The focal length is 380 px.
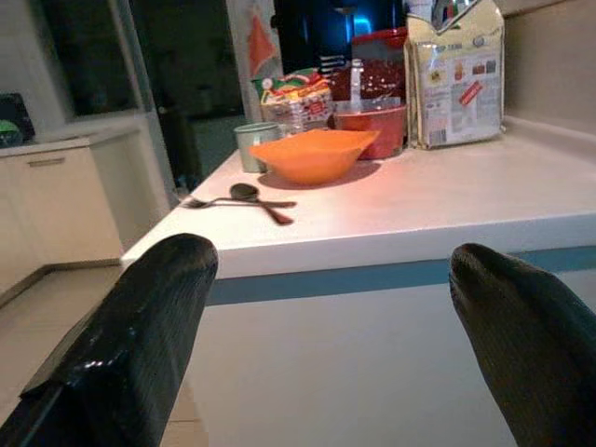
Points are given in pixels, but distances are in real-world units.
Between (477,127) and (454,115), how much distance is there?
4.6 cm

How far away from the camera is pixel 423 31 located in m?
0.64

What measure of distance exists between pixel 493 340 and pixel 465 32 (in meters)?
0.69

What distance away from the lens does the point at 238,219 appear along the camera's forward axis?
0.47 m

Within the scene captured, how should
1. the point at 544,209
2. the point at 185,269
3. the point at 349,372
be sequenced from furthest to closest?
the point at 349,372 > the point at 544,209 > the point at 185,269

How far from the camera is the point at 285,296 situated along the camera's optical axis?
424 millimetres

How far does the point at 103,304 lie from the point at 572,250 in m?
0.44

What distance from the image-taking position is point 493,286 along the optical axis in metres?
0.08

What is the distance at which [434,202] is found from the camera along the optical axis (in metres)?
0.43

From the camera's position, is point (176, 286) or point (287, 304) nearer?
point (176, 286)

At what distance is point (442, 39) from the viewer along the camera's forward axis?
62.6 cm

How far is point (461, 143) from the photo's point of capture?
0.67m

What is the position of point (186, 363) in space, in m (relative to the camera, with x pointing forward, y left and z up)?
(0.088, 0.027, -0.033)

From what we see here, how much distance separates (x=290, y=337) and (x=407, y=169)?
306 millimetres

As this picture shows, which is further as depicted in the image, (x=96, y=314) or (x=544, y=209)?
(x=544, y=209)

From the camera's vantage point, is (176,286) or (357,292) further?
(357,292)

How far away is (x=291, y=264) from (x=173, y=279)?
0.32m

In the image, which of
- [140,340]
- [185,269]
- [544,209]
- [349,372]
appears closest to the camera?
[140,340]

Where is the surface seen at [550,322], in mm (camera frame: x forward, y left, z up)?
(65, -43, -17)

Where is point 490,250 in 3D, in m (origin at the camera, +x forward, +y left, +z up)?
(0.093, -0.046, -0.006)

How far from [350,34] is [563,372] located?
0.90 meters

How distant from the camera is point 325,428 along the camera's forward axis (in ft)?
1.66

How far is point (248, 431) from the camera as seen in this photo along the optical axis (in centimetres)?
51.8
